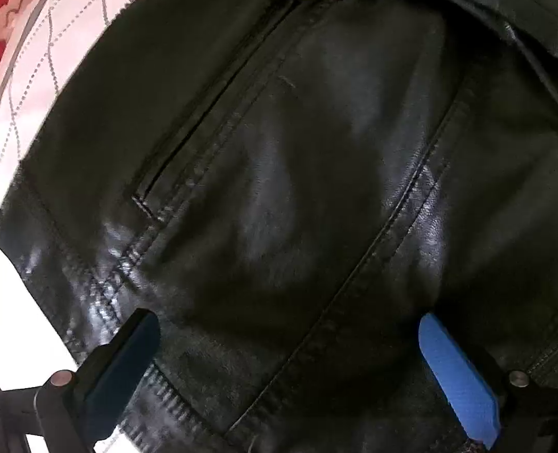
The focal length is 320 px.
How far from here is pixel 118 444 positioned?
0.452 ft

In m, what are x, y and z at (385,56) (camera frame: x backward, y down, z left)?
(-0.109, -0.068, -0.042)

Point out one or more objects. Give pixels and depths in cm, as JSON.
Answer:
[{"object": "black leather jacket", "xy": [337, 178], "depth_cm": 11.4}, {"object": "white quilted bed cover", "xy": [79, 39], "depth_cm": 16.3}]

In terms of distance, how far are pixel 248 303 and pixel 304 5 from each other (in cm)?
13.2

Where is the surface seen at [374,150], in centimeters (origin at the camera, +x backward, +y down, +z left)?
(-11.1, -2.8, -3.5)

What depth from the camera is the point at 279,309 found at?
116 millimetres

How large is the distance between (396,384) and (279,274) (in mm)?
63

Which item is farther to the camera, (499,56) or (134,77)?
(134,77)

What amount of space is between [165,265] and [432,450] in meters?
0.138

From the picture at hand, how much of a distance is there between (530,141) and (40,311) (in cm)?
27.5

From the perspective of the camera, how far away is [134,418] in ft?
0.432

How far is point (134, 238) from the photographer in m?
0.130

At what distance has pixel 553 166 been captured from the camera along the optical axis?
0.295 feet

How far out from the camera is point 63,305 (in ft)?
0.480

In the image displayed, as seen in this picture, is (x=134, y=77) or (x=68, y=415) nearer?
(x=68, y=415)

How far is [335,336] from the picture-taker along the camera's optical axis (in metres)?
0.111

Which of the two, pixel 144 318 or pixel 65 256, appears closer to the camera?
pixel 144 318

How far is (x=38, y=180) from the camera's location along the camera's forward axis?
0.506 ft
